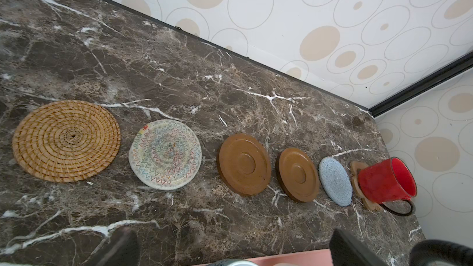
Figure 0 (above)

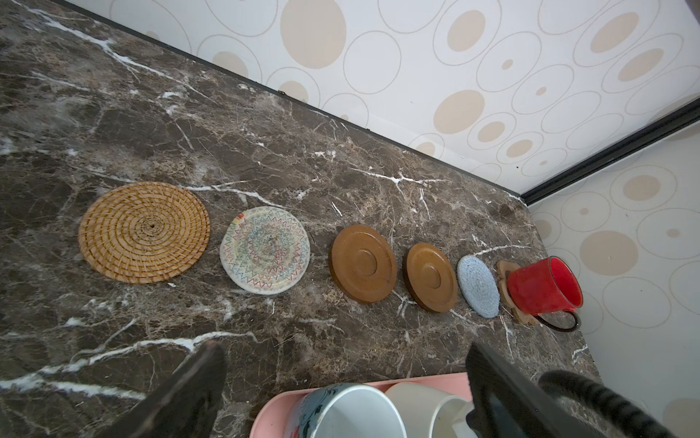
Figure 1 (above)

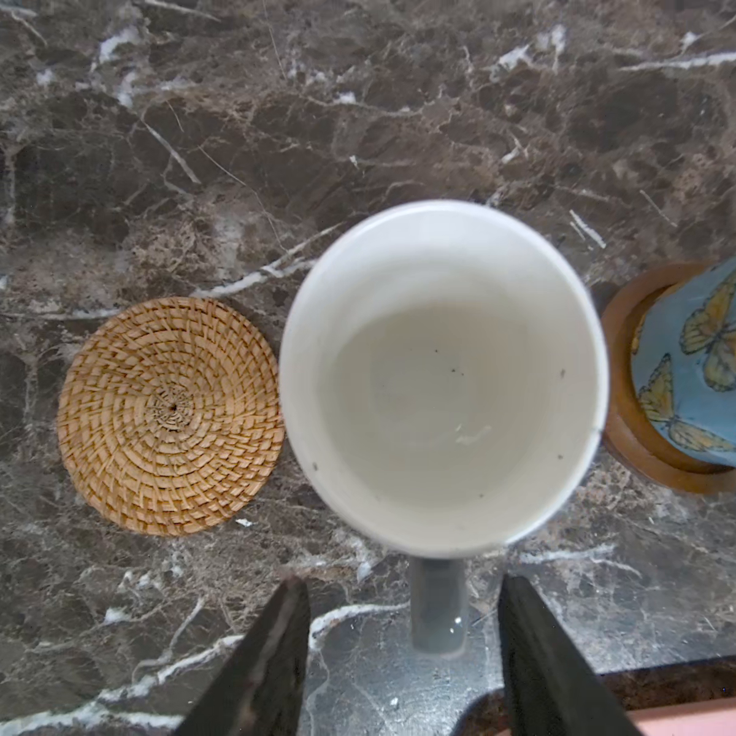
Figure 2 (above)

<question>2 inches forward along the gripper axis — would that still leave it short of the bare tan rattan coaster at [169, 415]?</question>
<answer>yes</answer>
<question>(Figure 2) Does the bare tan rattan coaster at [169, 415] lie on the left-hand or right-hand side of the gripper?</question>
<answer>left</answer>
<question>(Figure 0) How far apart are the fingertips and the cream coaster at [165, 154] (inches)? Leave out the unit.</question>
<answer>9.0</answer>
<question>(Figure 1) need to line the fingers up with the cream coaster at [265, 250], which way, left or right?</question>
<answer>left</answer>
